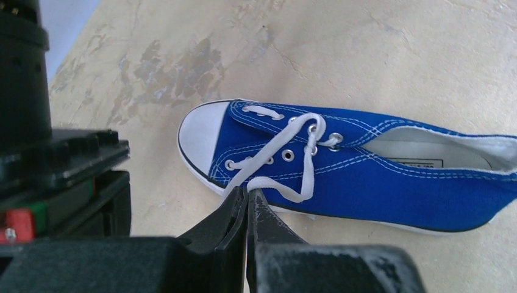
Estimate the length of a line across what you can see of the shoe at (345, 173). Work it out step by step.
Actual size ≈ 7.3 cm
Edges: (339, 216), (355, 111)
Size in the image = √((355 - 339)² + (216 - 111)²) = 106 px
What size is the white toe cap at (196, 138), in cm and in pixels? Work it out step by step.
Actual size ≈ 5.8 cm
Edges: (189, 163), (208, 103)
Size in the image = √((208 - 189)² + (163 - 103)²) = 63 px
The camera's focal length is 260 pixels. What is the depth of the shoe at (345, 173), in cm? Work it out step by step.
Distance from the camera = focal length · actual size / size in the image = 260 · 7.3 / 106 = 17.9 cm
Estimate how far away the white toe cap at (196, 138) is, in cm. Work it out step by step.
Distance from the camera = focal length · actual size / size in the image = 260 · 5.8 / 63 = 23.9 cm
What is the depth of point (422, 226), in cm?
16.2
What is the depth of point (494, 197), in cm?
13.8
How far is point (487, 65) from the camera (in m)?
0.206
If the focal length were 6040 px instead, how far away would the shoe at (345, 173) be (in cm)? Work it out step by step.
Distance from the camera = focal length · actual size / size in the image = 6040 · 7.3 / 106 = 416.0 cm
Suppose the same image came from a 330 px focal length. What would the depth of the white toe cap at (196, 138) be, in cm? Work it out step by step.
Distance from the camera = focal length · actual size / size in the image = 330 · 5.8 / 63 = 30.4 cm
